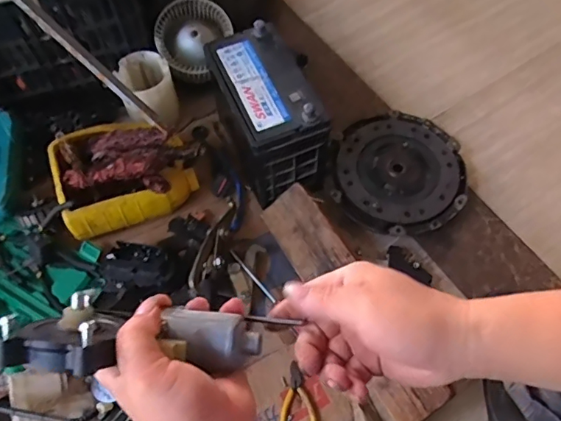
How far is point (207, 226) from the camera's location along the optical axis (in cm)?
87.0

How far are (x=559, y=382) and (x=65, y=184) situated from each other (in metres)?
0.736

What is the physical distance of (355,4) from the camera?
1.152 m

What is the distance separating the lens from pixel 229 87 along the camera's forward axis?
778 millimetres

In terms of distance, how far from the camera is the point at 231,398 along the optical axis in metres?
0.323

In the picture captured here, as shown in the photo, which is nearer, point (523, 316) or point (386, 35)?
point (523, 316)

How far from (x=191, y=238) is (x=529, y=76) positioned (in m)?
0.760

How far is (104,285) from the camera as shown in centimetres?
78.9

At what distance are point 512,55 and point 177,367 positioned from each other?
1060mm

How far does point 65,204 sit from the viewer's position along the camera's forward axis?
77.7cm

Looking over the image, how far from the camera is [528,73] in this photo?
3.419 feet

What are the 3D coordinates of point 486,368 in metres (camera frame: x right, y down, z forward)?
(0.128, 0.099, 0.312)

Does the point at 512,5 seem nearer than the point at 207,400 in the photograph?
No

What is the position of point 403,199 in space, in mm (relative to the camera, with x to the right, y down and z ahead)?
(210, -20, 858)

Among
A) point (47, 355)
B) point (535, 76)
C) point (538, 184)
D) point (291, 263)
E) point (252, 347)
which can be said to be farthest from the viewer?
point (535, 76)

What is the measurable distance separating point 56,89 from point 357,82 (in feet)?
1.911

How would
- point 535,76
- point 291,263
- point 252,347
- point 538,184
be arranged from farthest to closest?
point 535,76, point 538,184, point 291,263, point 252,347

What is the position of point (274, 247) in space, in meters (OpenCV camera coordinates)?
(-0.009, 0.062, 0.832)

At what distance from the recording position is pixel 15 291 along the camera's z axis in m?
0.798

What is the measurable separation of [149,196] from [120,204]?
1.84 inches

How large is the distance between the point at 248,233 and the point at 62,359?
22.43 inches

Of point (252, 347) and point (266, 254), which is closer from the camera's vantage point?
point (252, 347)

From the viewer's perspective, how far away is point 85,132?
0.844 meters
